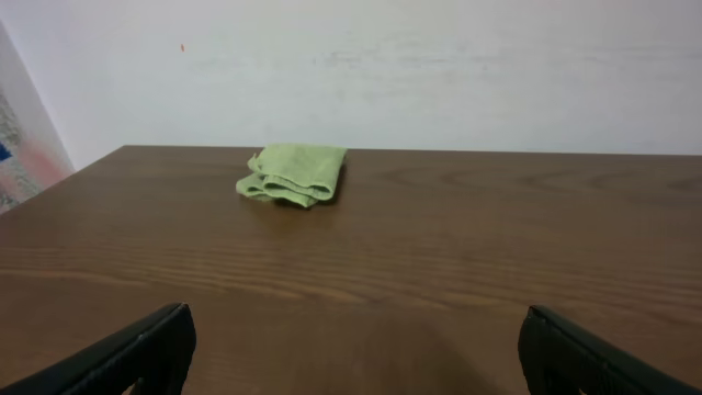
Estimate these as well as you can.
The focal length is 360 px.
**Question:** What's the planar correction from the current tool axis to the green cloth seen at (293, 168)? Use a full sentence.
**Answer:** Aligning the claw with the green cloth seen at (293, 168) in the gripper frame takes 0.082 m left and 0.104 m down.

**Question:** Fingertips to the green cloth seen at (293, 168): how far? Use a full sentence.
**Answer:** The gap between the jaw tips and the green cloth seen at (293, 168) is about 0.402 m.

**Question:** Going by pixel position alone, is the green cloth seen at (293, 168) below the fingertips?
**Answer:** No.

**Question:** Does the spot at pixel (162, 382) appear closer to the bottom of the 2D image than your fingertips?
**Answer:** Yes.

